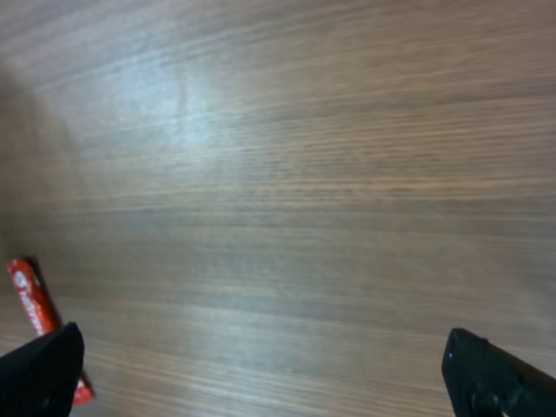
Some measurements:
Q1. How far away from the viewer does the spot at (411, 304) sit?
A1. Depth: 23.5 cm.

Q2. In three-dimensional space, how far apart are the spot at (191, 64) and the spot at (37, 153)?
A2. Somewhere around 17.4 cm.

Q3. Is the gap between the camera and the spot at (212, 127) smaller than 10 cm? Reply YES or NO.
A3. NO

